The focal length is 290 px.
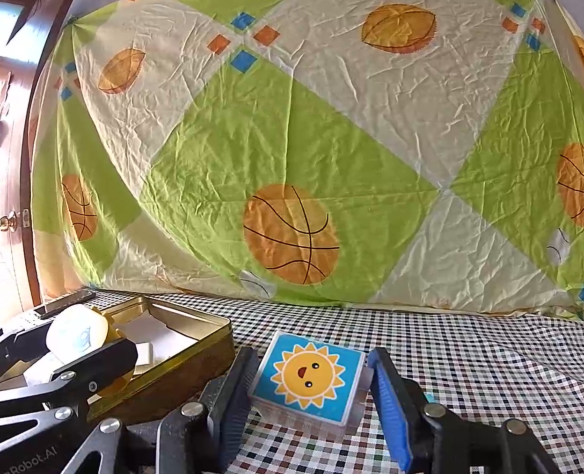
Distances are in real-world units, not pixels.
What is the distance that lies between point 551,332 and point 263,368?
0.467 metres

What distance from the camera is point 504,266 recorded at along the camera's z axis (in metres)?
0.381

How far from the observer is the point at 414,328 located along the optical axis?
0.390m

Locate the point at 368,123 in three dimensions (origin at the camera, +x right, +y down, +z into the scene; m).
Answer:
(0.113, -0.179, 0.409)

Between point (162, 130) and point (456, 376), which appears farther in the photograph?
point (162, 130)

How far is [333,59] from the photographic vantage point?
1.333ft

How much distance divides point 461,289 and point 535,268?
155 millimetres

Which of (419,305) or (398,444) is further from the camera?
(419,305)

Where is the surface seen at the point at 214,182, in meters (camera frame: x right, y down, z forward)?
(-0.130, -0.095, 0.467)

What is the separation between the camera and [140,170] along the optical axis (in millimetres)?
496

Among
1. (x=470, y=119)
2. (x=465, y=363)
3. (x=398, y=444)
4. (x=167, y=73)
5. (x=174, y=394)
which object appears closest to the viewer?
(x=398, y=444)

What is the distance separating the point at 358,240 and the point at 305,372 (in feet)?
1.155

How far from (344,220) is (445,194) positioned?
0.544ft

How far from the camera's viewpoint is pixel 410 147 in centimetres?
40.0

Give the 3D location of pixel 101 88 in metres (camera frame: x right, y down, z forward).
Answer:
(-0.437, -0.361, 0.490)

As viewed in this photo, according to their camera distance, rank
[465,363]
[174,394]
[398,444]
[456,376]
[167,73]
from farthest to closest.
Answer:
[167,73]
[465,363]
[456,376]
[174,394]
[398,444]

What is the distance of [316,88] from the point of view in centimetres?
41.8

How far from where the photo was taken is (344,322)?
42.0cm

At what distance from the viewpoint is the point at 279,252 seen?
45.8 cm

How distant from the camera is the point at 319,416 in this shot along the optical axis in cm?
8.2

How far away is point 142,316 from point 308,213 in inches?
12.13

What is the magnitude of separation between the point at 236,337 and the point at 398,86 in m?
0.455

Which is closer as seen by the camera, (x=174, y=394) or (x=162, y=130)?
(x=174, y=394)
